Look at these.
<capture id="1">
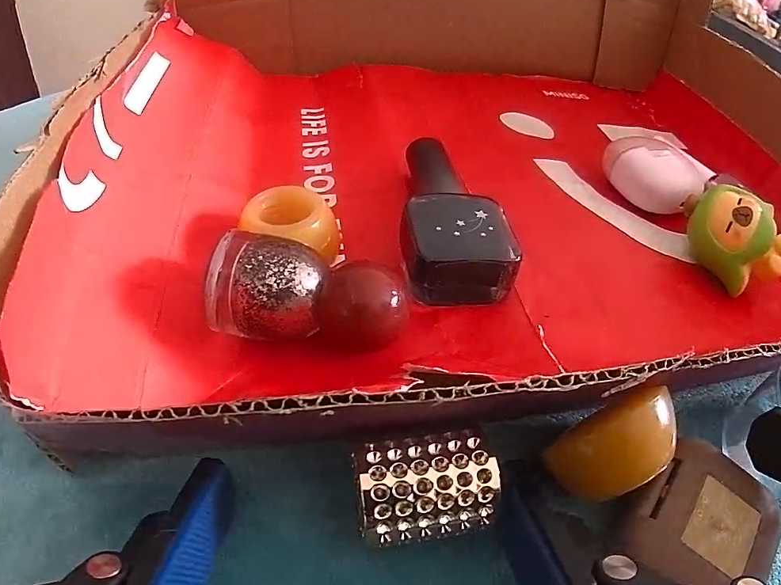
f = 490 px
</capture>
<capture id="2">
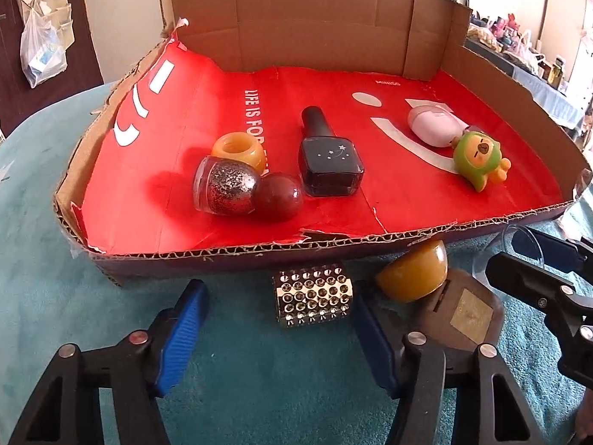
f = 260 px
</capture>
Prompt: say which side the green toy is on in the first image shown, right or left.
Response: right

